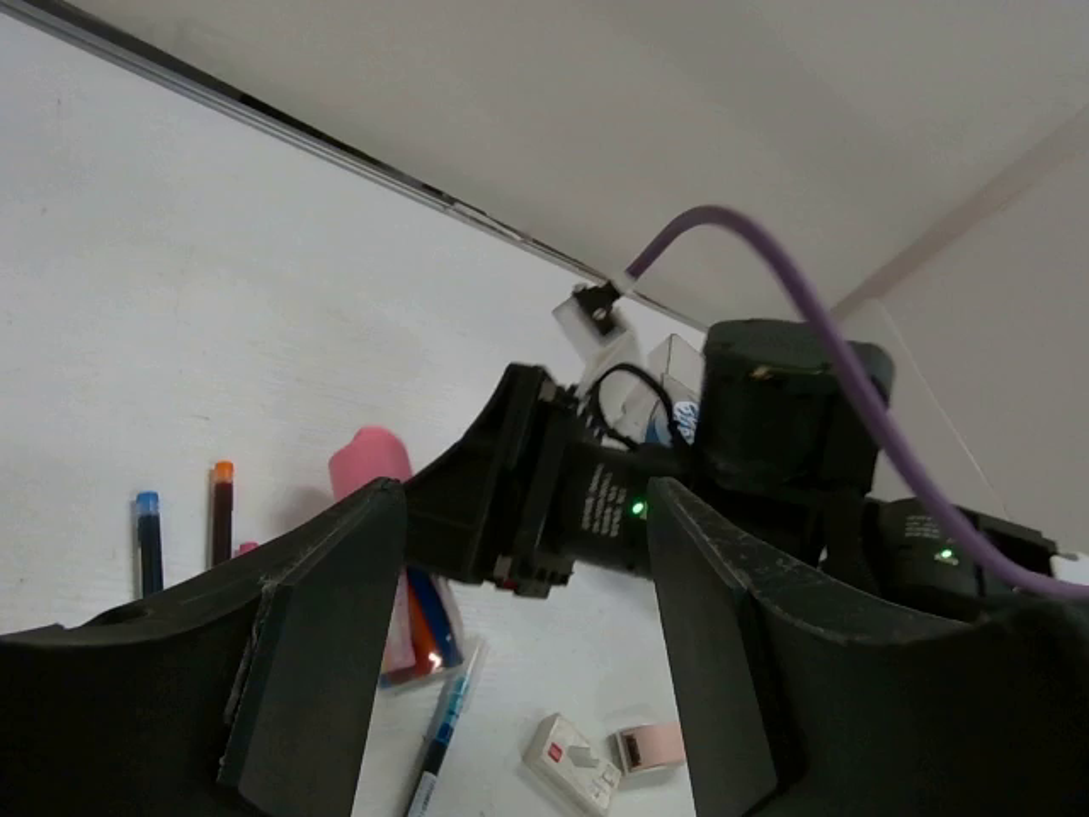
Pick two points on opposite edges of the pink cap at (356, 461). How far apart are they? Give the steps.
Real span ≈ 4.2 cm
Edges: (328, 470), (404, 448)
Span in the image = sqrt((404 - 328)^2 + (470 - 448)^2) = 79 px
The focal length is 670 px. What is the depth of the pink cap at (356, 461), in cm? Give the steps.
Depth = focal length * real span / span in the image = 670 * 4.2 / 79 = 35.6 cm
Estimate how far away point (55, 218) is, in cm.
36.9
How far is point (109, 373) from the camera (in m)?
0.341
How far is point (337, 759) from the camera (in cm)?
10.2
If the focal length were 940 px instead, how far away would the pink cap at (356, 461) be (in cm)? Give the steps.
Depth = focal length * real span / span in the image = 940 * 4.2 / 79 = 50.0 cm
